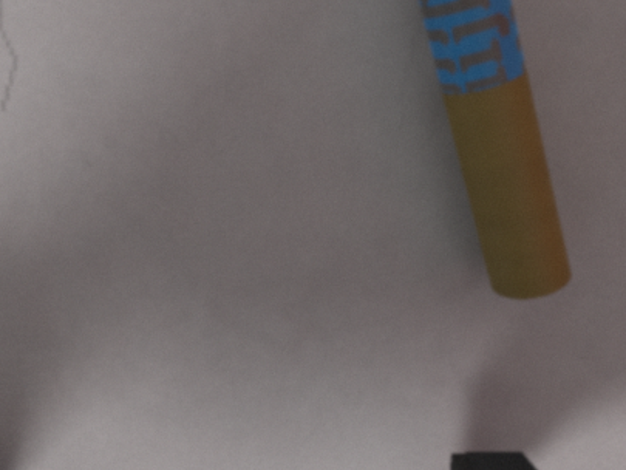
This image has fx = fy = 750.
**Question:** From this vantage point, how far off is the battery @ (x=493, y=121)? Answer in cm. Roughly is fine. Reply in plain English.
**Answer:** That's 9 cm.

**Question:** At what distance from the camera does pixel (x=374, y=88) appear? Answer in cm. Roughly is fine. Reply in plain English.
**Answer:** Roughly 10 cm from the viewpoint.

**Question:** What's the straight distance from the battery @ (x=493, y=121) over to pixel (x=158, y=367)? Answer in cm. Roughly is fine. Reply in plain English.
**Answer:** About 6 cm.

**Question:** What's the camera depth reading for pixel (x=594, y=306)? Answer in cm. Roughly is fine. Reply in plain English.
**Answer:** About 11 cm.

**Question:** Depth of pixel (x=203, y=336) from the viewer? Answer in cm. Roughly is fine. Reply in plain English.
**Answer:** I'd estimate 11 cm.

**Question:** At what distance from the camera does pixel (x=158, y=367) appear? Answer in cm. Roughly is fine. Reply in plain English.
**Answer:** Depth: 11 cm.

